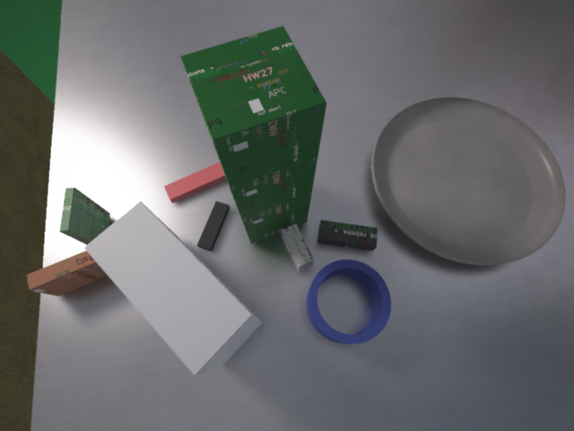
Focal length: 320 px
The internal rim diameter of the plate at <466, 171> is 265 millimeters.
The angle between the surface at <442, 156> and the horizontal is 0 degrees.
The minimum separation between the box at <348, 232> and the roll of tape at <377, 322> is 29 millimeters.
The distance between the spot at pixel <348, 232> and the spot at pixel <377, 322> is 121 millimeters.
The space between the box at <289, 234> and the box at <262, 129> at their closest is 6 millimeters.
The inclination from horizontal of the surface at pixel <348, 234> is 0 degrees.
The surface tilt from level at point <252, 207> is 90 degrees.
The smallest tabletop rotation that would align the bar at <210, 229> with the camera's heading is 18 degrees.
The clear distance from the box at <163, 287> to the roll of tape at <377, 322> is 59 millimeters.
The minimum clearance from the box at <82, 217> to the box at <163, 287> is 58 millimeters.
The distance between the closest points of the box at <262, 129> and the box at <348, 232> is 18 millimeters.
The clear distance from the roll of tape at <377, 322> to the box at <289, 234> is 16 millimeters.
